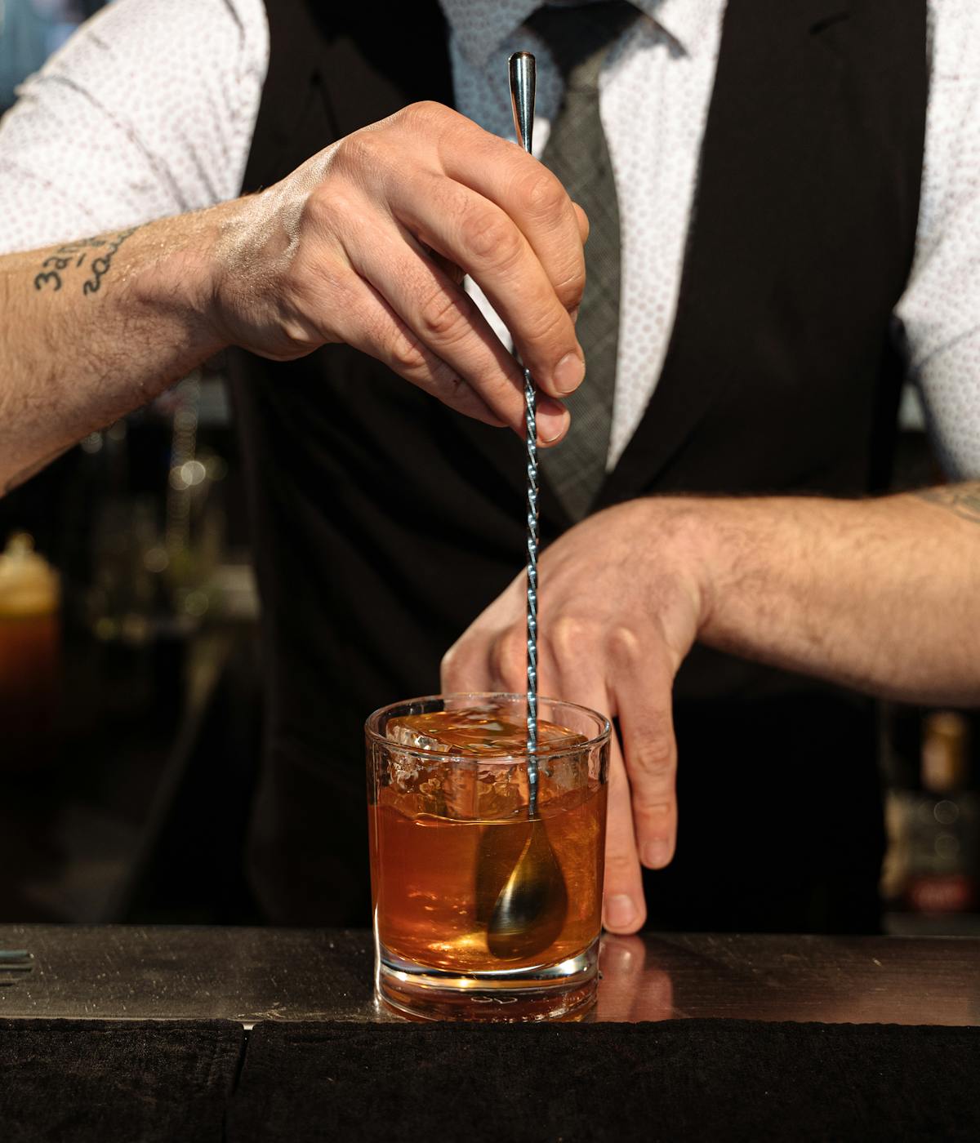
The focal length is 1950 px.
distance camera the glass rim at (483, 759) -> Estimated at 60.3 centimetres.
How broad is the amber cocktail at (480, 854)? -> Maybe 7.4 centimetres.
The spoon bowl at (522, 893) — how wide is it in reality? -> 2.9 centimetres, roughly.
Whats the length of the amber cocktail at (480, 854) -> 10.4 centimetres, roughly.
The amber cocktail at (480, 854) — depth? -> 61.2 centimetres, roughly.
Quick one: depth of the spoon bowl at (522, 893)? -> I'd say 61.4 centimetres.
